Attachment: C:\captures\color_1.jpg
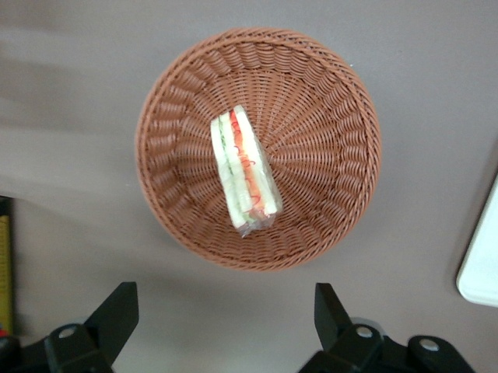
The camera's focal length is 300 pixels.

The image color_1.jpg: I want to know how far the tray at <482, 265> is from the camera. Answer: Approximately 43.9 cm.
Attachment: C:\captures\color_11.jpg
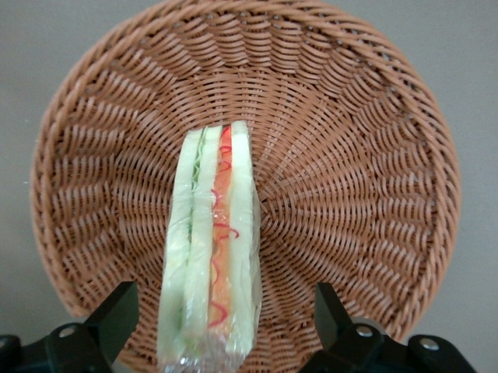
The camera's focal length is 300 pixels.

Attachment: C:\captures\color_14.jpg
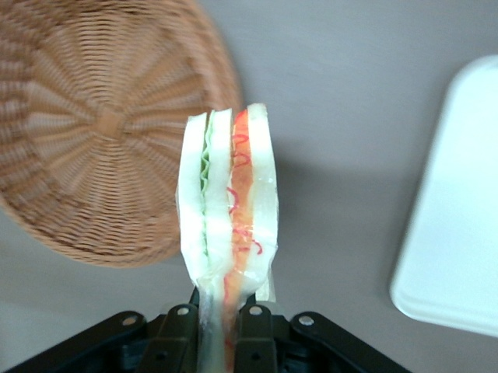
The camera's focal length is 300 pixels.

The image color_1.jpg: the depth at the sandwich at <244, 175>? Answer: Approximately 32.1 cm.
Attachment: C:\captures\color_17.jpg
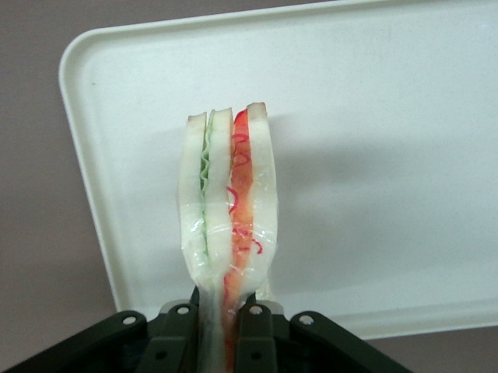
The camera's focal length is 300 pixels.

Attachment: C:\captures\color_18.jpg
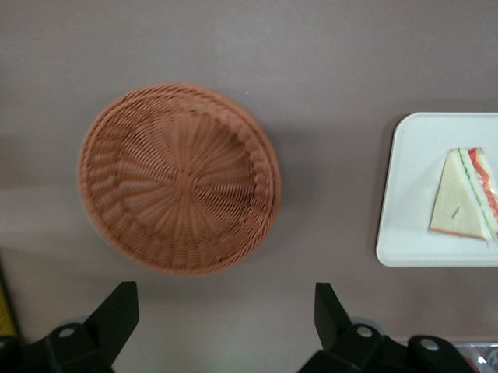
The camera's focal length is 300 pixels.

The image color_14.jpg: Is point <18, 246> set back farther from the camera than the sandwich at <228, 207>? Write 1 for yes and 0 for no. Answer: 1
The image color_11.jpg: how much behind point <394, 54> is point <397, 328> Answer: Approximately 3.5 cm.
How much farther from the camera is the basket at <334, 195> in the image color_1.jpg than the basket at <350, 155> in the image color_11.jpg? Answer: 16.6 cm.
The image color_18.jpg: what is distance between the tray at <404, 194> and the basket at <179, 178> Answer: Approximately 37.1 cm.
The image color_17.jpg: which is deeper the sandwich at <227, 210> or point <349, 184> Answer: Point <349, 184>.
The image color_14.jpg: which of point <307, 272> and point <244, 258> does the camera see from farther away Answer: Point <307, 272>.
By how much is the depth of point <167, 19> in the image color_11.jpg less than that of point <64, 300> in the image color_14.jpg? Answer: 22.8 cm.
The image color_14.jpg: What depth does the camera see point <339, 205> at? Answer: Approximately 32.0 cm.
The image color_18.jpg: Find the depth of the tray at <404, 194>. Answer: Approximately 49.9 cm.
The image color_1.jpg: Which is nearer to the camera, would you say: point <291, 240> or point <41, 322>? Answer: Point <291, 240>.
